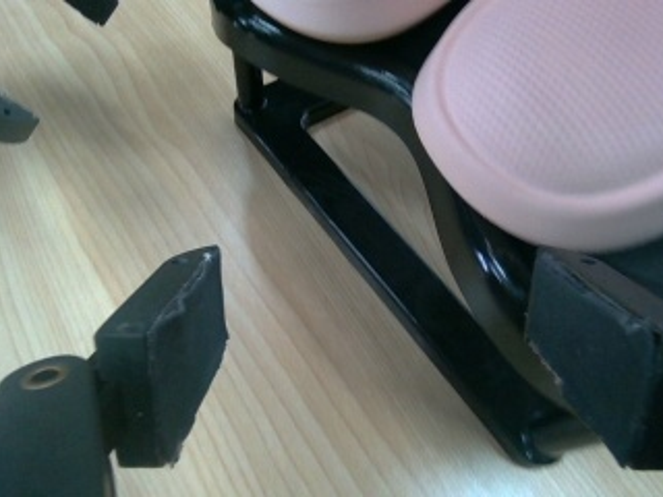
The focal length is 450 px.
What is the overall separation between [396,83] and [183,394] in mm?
129

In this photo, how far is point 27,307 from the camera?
0.748ft

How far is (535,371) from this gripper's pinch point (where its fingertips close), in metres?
0.053

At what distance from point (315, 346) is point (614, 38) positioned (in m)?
0.172

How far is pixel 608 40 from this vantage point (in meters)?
0.122

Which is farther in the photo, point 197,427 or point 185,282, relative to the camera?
point 197,427

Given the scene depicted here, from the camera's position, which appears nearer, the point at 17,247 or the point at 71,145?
the point at 17,247

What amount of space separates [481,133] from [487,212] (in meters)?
0.023

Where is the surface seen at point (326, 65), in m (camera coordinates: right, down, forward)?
(-0.002, -0.070, 0.171)

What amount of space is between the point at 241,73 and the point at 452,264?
184 mm

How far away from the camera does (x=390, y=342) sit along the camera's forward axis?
229mm

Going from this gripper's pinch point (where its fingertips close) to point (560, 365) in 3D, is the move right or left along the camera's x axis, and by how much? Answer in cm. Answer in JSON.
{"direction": "right", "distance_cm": 3.4}

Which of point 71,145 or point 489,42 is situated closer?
point 489,42

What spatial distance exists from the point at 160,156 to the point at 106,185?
1.43 inches

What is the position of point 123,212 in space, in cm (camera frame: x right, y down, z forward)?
(-12.0, -2.1, 26.0)

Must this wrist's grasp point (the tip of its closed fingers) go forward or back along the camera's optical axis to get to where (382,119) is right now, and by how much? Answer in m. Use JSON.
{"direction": "forward", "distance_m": 0.062}

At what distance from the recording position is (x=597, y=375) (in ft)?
0.248

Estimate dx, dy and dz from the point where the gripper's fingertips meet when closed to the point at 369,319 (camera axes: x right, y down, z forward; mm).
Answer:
(10, 31, 123)

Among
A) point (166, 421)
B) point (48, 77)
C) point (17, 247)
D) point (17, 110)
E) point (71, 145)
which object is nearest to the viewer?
point (166, 421)

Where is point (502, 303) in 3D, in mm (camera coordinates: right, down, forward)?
(50, 16, 132)

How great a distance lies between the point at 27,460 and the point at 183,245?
0.209 metres

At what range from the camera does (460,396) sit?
0.711ft

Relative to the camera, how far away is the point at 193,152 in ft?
0.939

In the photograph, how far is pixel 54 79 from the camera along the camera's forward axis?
1.024 feet

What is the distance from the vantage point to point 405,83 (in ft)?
0.528

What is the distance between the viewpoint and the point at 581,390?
80mm

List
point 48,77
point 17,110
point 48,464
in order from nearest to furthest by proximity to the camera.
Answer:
point 48,464
point 17,110
point 48,77
